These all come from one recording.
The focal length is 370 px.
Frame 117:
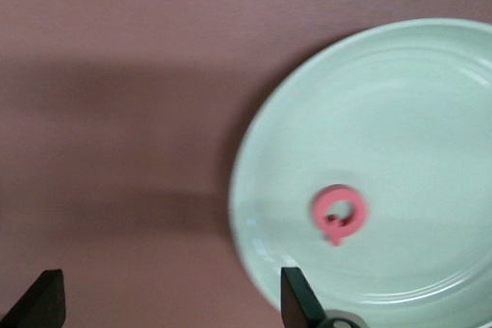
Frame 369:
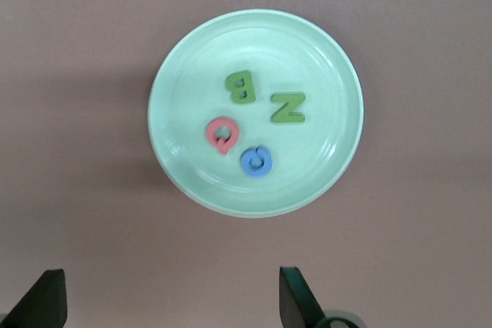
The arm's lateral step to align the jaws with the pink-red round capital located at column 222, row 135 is 3.8 cm right.
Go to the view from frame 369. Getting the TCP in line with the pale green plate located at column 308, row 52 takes 11.5 cm right and 11.8 cm up.
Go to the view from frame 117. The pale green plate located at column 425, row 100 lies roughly 17.3 cm from the fingertips.
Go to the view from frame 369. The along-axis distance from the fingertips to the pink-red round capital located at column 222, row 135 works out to 21.0 cm.
